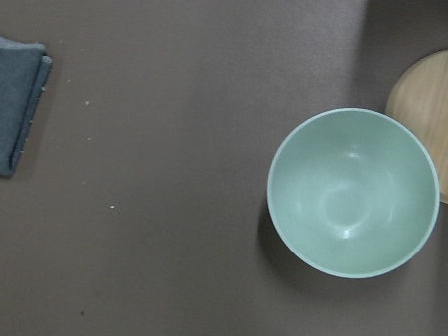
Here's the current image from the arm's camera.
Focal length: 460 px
For the green bowl, the width is 13.4cm.
From the lens, the green bowl is about 40.8cm away.
